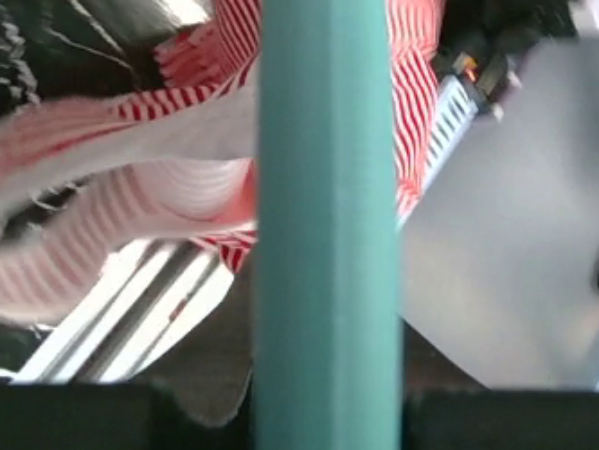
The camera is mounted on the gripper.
Say how far point (558, 94) is from point (292, 117). Give it in inches. Tell me briefly.
=> The distance is about 28.0 in.
How much distance separates the camera from point (468, 51) in inches? Tell me briefly.
=> It's about 22.7 in away.
Between point (448, 72) and point (553, 189), which is at greater depth? Tell me briefly.
=> The more distant is point (553, 189).
